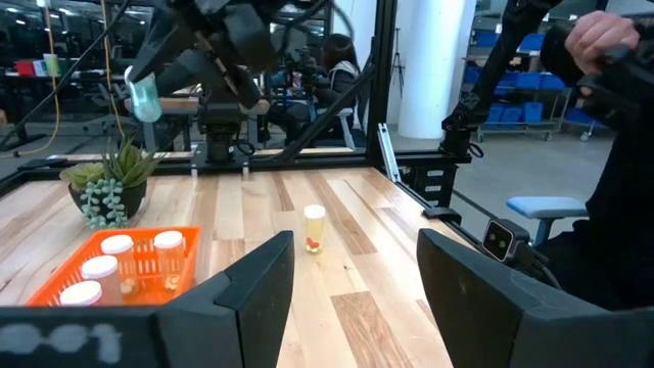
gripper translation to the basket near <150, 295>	left 0.201 m, down 0.173 m, forward 0.193 m
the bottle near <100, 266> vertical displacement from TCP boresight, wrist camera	down 0.110 m
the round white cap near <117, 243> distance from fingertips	0.315 m
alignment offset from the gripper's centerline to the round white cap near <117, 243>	left 0.224 m, down 0.110 m
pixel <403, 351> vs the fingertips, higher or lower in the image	lower
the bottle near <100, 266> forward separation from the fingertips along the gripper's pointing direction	0.153 m
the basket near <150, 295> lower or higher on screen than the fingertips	lower
